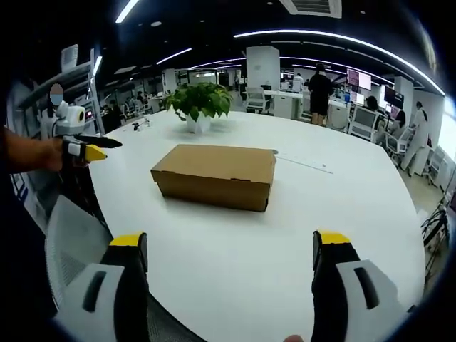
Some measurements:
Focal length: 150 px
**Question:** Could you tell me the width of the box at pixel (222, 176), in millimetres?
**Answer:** 161 millimetres

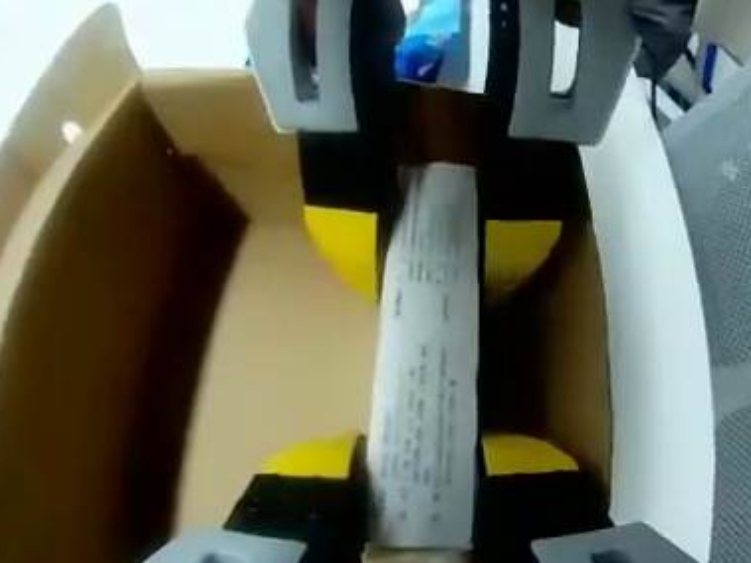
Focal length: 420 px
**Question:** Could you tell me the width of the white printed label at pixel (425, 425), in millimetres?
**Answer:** 27 millimetres

